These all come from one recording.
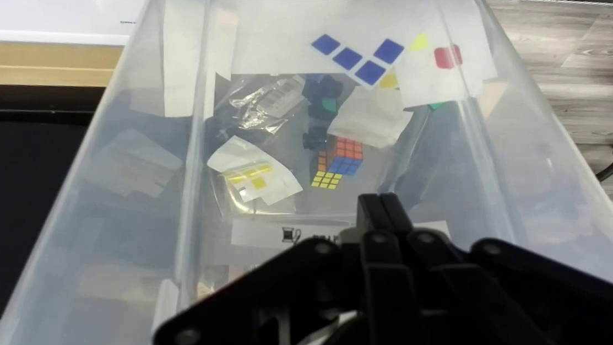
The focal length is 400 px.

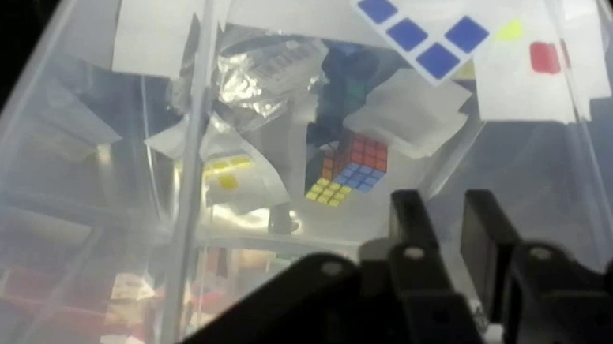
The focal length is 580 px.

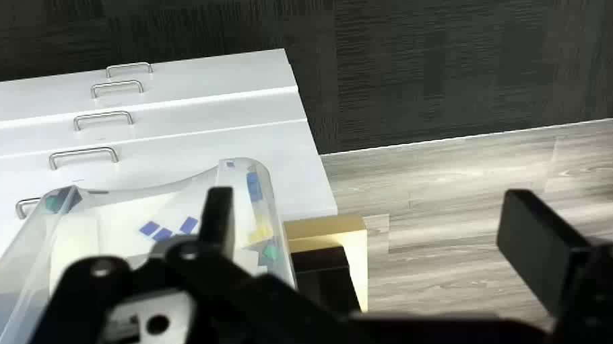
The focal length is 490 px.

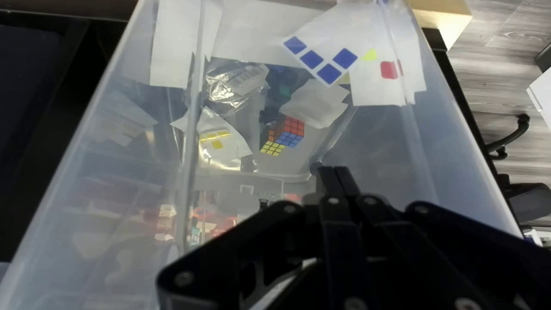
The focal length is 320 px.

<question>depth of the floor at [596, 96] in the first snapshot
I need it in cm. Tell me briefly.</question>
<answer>Its depth is about 175.3 cm.</answer>
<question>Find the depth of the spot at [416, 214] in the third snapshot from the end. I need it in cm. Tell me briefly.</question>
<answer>About 14.9 cm from the camera.</answer>
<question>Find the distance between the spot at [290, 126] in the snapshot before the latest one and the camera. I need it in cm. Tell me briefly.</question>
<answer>Looks like 87.1 cm.</answer>
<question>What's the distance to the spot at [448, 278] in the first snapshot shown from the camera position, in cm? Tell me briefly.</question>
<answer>I'd say 9.9 cm.</answer>
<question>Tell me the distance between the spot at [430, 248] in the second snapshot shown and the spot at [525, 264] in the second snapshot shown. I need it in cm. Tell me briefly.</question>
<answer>About 2.1 cm apart.</answer>
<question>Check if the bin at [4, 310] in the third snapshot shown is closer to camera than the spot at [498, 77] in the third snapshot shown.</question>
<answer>Yes.</answer>
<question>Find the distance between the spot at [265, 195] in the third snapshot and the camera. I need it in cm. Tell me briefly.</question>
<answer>Maybe 44.1 cm.</answer>
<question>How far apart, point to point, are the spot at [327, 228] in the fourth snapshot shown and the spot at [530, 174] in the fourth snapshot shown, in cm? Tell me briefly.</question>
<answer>They're about 316.7 cm apart.</answer>
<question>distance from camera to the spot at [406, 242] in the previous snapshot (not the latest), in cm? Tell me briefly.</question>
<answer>About 183.7 cm from the camera.</answer>
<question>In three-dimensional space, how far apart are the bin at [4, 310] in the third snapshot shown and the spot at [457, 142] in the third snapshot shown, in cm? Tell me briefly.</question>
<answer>Just about 149.7 cm.</answer>
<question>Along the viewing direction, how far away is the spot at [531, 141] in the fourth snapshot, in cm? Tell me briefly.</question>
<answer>That's 214.8 cm.</answer>
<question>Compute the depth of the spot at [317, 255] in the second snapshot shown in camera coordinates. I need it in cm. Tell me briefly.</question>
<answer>The spot at [317, 255] in the second snapshot shown sits about 12.2 cm away.</answer>
